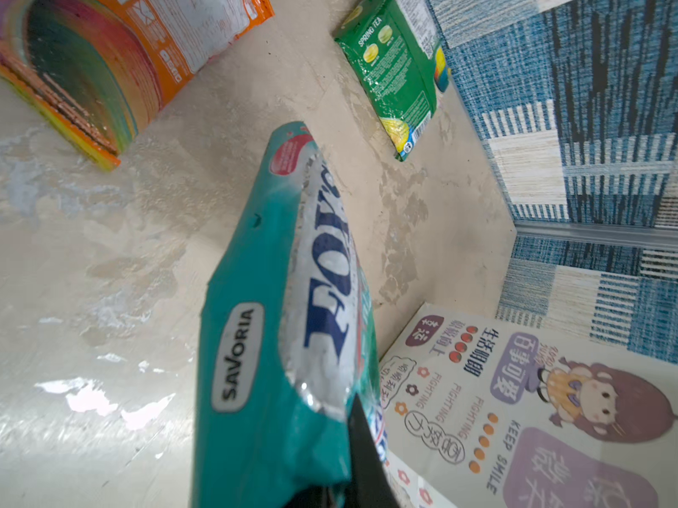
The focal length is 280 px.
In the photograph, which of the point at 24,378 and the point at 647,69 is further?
the point at 647,69

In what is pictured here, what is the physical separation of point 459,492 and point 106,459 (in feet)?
0.89

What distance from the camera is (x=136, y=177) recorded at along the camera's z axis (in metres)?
0.17

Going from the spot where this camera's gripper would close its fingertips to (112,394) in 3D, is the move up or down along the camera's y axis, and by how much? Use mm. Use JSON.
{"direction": "down", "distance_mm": 34}

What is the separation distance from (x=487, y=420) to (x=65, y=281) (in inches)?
13.79

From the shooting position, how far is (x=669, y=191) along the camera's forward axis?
0.54m

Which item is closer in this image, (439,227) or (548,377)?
(548,377)

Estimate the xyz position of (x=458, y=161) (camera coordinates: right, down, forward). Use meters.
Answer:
(0.198, -0.145, 0.475)

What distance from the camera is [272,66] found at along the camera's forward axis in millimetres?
220

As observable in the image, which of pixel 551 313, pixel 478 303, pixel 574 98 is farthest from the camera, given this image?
pixel 551 313

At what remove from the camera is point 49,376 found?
155 millimetres

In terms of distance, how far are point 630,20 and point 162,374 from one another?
1.897 ft

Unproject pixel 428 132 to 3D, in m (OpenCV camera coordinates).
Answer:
(0.124, -0.159, 0.395)

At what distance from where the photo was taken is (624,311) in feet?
2.11

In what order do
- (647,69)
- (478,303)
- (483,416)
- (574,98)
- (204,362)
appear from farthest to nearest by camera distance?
(478,303) > (574,98) > (647,69) > (483,416) > (204,362)

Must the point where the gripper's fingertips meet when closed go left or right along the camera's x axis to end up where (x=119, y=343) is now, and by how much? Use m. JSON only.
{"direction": "left", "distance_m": 0.134}

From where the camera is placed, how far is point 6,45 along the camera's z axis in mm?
114

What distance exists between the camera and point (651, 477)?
0.22 meters

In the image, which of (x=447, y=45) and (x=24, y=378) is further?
(x=447, y=45)

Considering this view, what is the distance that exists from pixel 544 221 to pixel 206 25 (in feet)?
2.87

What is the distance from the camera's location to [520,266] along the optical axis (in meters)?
0.80

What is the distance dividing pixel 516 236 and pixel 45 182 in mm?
954

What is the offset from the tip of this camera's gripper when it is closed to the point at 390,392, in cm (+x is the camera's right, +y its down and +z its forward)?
(6.1, 10.0, 23.6)

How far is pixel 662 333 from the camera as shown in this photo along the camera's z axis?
0.60m

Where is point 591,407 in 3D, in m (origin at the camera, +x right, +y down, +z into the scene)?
(0.229, 0.130, 0.268)

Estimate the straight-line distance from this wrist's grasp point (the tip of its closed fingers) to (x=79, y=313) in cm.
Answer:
16.0

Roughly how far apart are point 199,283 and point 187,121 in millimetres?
104
